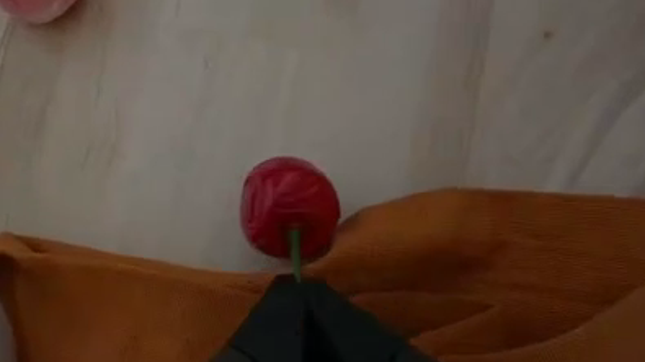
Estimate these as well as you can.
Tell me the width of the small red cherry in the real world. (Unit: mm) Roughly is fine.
25

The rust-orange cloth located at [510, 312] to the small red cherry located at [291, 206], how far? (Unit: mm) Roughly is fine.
56

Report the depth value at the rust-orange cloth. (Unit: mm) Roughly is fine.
120

